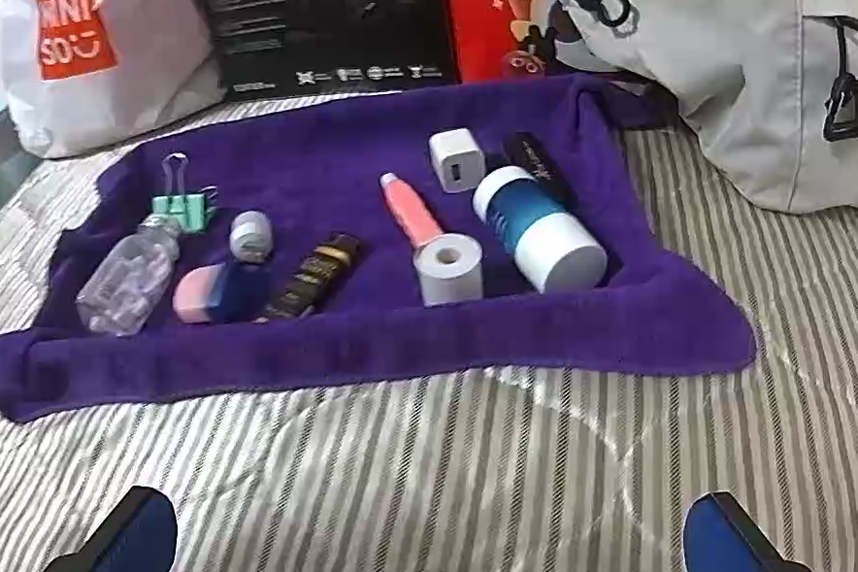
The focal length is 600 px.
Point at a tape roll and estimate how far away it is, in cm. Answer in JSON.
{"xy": [448, 267], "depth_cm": 26.9}
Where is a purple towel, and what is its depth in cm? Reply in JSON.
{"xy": [309, 166], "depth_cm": 39.7}
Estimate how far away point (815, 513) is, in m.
0.20
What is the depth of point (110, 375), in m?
0.27
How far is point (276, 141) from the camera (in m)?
0.40
